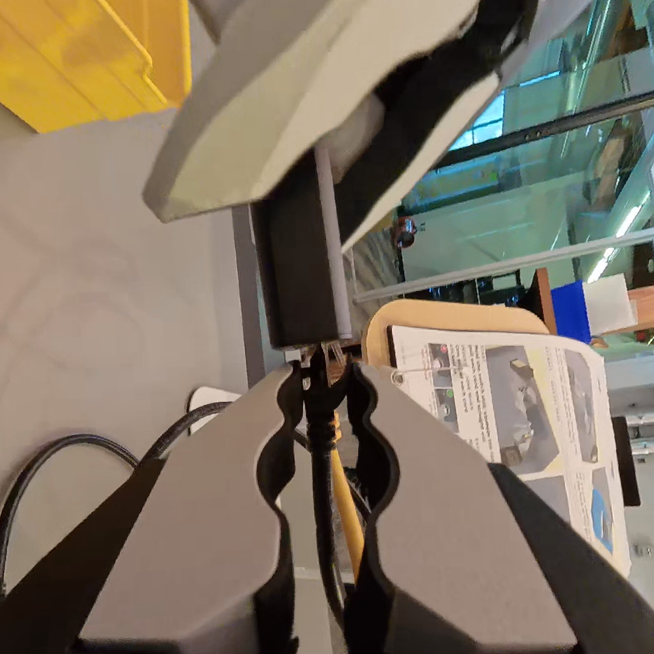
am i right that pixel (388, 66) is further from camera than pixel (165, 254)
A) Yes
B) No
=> B
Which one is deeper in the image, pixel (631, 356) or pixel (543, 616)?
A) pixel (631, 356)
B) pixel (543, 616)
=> A
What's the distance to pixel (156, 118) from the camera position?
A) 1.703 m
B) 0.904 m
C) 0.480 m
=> C
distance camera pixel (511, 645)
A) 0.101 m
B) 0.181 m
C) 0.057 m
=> C
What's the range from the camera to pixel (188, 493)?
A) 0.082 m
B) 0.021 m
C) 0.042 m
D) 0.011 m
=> A
